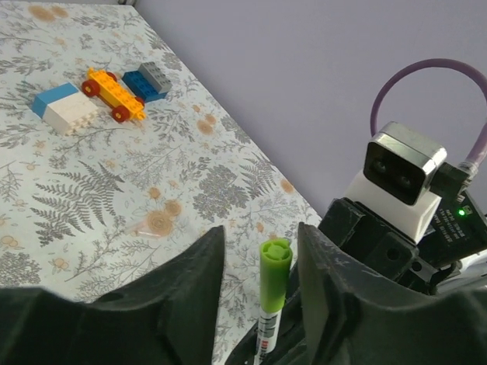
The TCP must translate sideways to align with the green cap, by 0.006 metres to the right.
